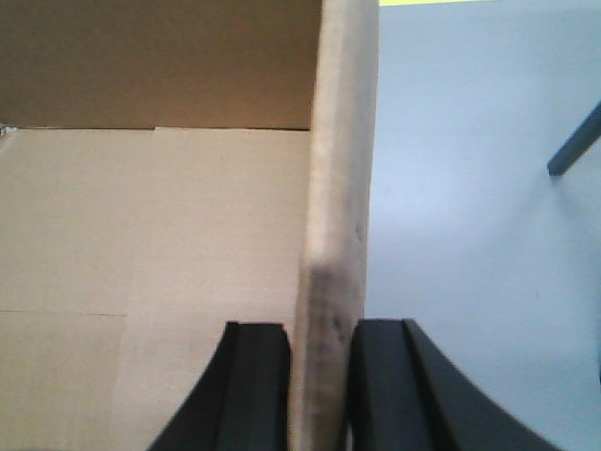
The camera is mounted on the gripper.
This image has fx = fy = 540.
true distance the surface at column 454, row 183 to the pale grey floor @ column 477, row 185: 5 centimetres
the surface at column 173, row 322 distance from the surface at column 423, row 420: 25 centimetres
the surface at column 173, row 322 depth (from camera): 32 centimetres
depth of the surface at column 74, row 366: 33 centimetres
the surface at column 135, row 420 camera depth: 31 centimetres
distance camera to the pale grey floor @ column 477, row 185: 123 centimetres
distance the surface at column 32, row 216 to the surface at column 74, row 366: 10 centimetres
